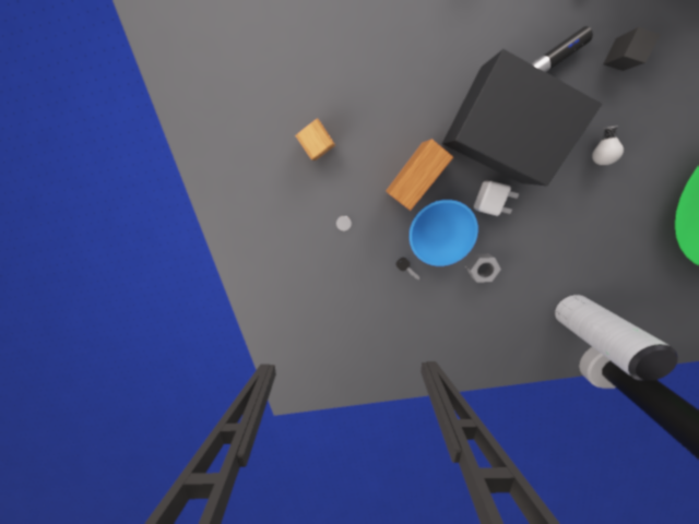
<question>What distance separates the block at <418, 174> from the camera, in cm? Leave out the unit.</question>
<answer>32</answer>
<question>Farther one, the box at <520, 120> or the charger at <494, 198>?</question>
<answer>charger</answer>
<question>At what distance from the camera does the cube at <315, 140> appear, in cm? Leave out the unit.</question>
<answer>33</answer>
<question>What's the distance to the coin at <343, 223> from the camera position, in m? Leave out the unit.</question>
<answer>0.40</answer>
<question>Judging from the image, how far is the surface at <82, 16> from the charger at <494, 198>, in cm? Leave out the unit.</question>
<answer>145</answer>
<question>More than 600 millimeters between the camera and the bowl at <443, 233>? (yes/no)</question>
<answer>No</answer>
